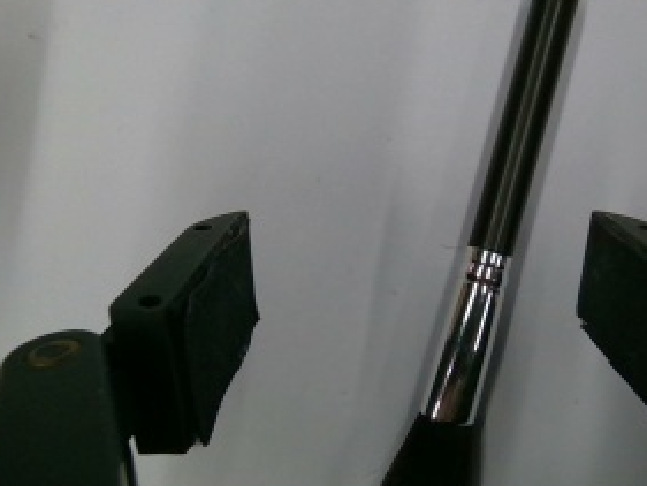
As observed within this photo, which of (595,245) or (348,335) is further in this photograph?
(348,335)

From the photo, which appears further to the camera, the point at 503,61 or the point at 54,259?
the point at 54,259

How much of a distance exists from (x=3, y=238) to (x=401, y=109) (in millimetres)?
134

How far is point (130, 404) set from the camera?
2.96 inches

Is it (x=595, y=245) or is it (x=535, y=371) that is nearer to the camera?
(x=595, y=245)

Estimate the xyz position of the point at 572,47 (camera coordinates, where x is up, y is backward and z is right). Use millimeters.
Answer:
(54, -129, 68)

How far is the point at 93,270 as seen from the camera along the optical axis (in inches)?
6.52

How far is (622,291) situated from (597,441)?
0.067m

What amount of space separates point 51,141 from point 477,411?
0.508 feet

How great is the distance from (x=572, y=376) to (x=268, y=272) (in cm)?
9.1

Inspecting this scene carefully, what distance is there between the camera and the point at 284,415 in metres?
0.150

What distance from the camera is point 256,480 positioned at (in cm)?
15.2

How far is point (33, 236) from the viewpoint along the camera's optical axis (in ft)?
0.561

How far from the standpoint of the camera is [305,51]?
14.8 centimetres

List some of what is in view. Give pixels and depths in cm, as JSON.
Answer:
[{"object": "brush", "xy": [496, 215], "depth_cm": 12.6}]

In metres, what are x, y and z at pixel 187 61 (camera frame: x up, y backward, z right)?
(0.055, -0.158, -0.040)

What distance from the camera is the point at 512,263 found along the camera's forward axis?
13.3 centimetres

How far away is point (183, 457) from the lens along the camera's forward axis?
15.8 centimetres
